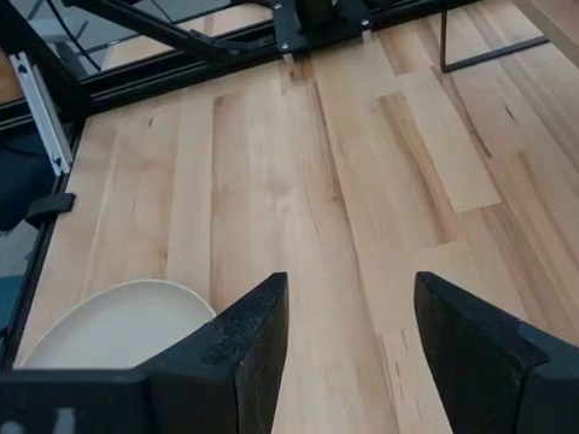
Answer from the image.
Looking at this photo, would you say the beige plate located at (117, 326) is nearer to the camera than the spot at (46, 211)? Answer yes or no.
yes
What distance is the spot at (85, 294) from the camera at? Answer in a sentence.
The z-distance from the camera to the spot at (85, 294) is 40.5 centimetres.
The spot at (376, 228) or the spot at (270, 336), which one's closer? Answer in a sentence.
Comparing how far the spot at (270, 336) and the spot at (376, 228) are from the camera, the nearer is the spot at (270, 336).
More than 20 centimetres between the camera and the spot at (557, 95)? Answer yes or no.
yes
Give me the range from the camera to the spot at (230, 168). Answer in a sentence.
The range from the camera to the spot at (230, 168) is 44.9 centimetres.
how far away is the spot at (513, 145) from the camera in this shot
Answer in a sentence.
In camera coordinates, the spot at (513, 145) has a depth of 36.1 centimetres.
